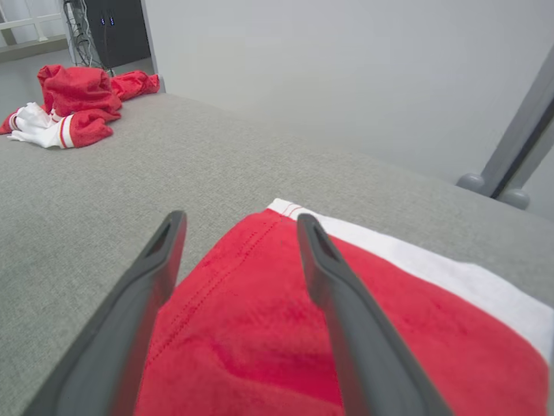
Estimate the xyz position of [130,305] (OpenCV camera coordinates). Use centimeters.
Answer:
(-3.4, 2.3, 6.2)

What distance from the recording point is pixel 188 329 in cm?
12.8

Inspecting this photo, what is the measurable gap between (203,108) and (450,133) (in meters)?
0.437

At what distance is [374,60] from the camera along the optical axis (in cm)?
54.1

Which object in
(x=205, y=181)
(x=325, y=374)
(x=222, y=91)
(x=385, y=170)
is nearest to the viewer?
(x=325, y=374)

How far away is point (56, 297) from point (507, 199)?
65.6cm

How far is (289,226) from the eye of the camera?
0.553ft

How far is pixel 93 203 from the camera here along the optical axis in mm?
237

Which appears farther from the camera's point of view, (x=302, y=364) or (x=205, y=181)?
(x=205, y=181)

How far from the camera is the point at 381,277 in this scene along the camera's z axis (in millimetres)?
136

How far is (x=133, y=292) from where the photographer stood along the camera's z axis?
65 millimetres

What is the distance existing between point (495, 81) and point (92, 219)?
0.587 m

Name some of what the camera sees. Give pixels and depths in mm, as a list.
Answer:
- red cloth (251, 323): 122 mm

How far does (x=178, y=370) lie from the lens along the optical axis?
11.4cm

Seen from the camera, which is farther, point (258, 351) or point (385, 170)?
point (385, 170)

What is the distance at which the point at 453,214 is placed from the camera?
0.881 feet

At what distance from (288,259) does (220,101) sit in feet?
2.598

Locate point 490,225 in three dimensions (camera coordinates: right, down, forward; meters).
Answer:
(0.186, 0.015, 0.263)
